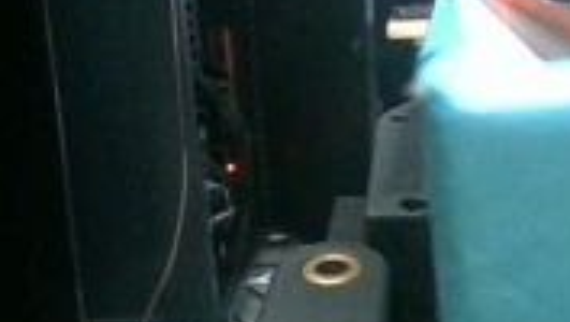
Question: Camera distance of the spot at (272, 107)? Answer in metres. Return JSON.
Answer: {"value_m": 2.013}

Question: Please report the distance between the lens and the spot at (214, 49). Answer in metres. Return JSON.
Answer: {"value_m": 2.025}

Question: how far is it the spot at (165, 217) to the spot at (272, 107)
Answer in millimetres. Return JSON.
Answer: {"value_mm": 626}

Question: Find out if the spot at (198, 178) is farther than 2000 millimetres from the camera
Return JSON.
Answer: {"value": false}

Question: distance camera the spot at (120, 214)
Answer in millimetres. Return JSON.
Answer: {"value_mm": 1500}

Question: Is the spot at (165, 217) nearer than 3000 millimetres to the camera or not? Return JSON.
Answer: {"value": true}

